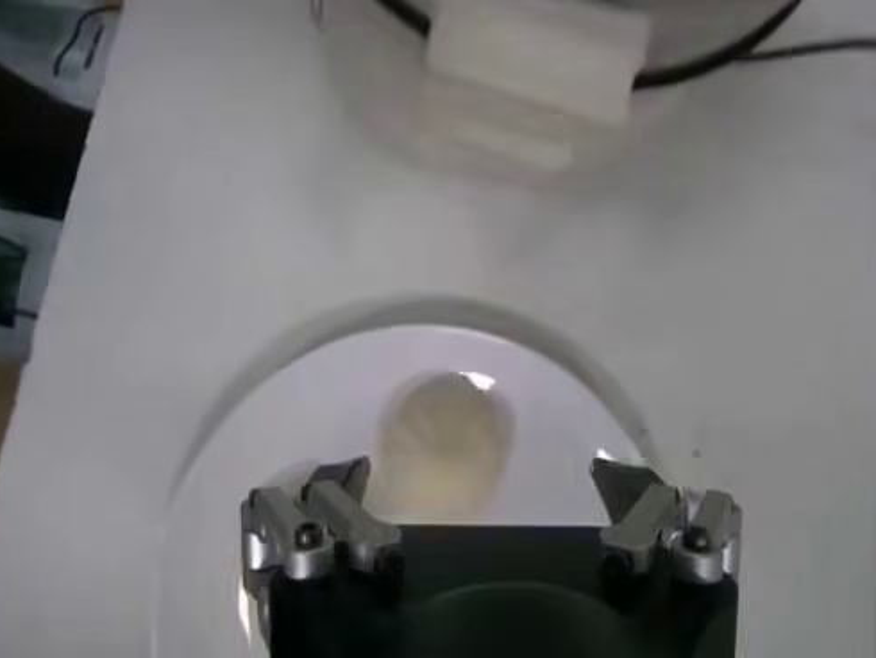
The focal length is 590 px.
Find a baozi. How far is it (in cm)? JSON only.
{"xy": [447, 444], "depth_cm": 38.4}
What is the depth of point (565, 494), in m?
0.390
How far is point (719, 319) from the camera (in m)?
0.434
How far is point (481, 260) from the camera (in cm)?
41.1
